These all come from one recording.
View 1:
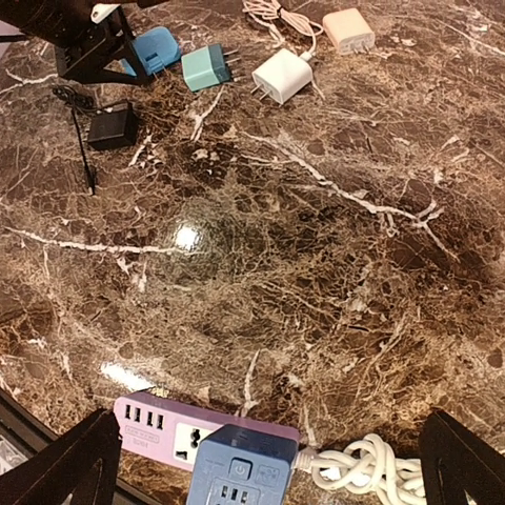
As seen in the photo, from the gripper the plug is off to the right.
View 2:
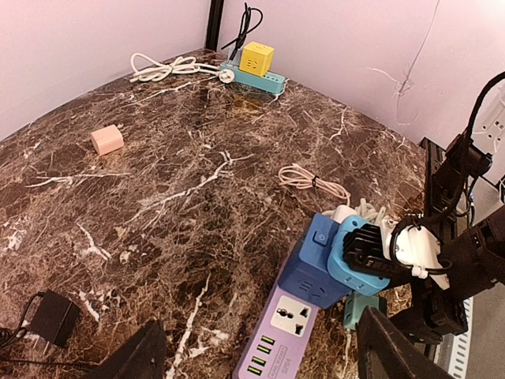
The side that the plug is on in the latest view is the left.
